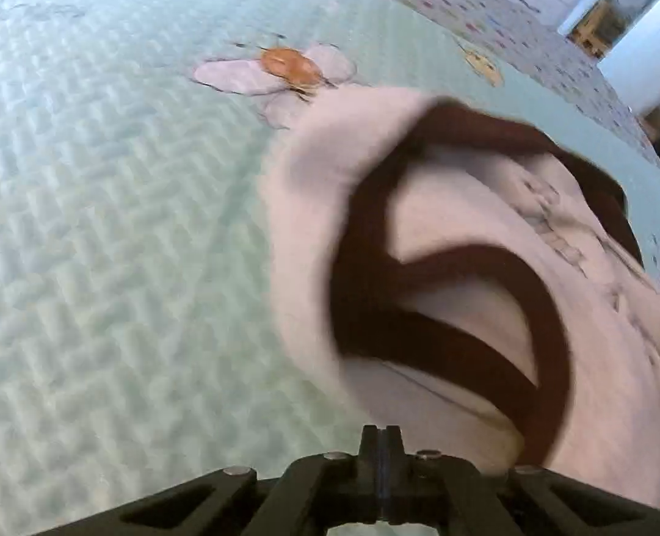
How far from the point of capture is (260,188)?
0.292 meters

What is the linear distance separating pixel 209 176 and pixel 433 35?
0.522 meters

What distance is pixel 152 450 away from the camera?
176 mm

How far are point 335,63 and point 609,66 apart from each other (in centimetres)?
306.0

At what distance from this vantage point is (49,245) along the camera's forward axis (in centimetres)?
21.2

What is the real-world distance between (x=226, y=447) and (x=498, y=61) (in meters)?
0.752

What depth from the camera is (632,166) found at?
0.731 meters

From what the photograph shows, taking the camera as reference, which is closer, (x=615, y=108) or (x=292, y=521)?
(x=292, y=521)

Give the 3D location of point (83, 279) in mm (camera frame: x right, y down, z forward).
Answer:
(-127, 2, 209)

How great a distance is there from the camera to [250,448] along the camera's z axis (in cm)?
19.4

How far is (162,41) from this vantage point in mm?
356

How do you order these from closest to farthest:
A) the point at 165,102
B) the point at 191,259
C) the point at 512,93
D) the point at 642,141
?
1. the point at 191,259
2. the point at 165,102
3. the point at 512,93
4. the point at 642,141

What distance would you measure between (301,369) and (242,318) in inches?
1.59

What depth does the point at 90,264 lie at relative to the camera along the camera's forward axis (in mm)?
216

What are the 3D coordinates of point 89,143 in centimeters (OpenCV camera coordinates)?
(-15.8, -8.4, 26.1)

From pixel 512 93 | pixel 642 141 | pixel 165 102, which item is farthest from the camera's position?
pixel 642 141

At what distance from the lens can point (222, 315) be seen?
229 millimetres

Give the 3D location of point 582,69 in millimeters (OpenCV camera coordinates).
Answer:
(706, -607, 1090)

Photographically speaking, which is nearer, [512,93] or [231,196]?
[231,196]

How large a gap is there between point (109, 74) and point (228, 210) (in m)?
0.170

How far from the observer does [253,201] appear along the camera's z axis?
0.929 ft

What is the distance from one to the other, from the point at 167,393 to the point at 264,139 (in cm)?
20.0

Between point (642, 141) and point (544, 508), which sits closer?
point (544, 508)
